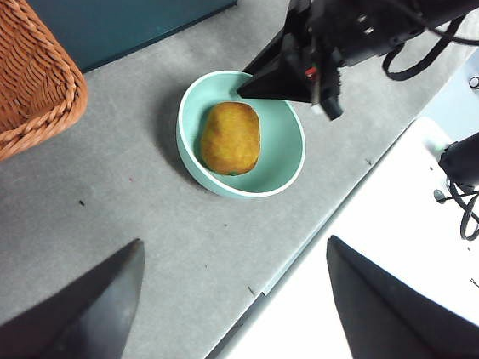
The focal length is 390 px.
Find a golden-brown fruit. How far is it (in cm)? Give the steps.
Pixel: (231, 137)
Edges: (230, 102), (230, 174)
Span in pixels = 174 - 102 = 72 px
True span: about 6.7 cm
Depth = focal length * true span / span in pixels = 390 * 6.7 / 72 = 36.3 cm
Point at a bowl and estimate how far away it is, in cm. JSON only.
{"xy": [278, 167], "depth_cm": 35.9}
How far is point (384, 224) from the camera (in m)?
0.430
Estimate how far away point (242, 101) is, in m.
0.385
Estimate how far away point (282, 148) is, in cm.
37.1
